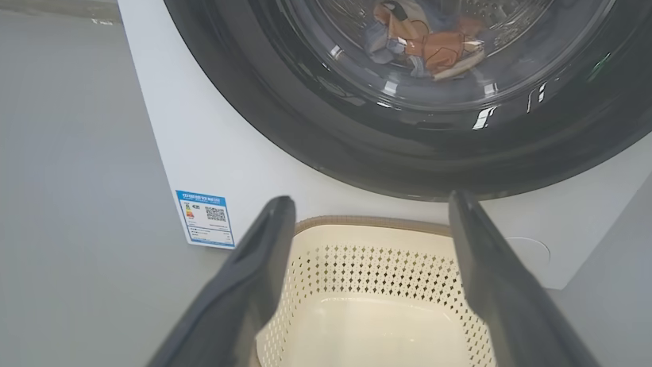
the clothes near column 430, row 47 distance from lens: 0.374 m
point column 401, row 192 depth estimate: 0.428 m
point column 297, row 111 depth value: 0.399 m
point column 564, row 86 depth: 0.318 m
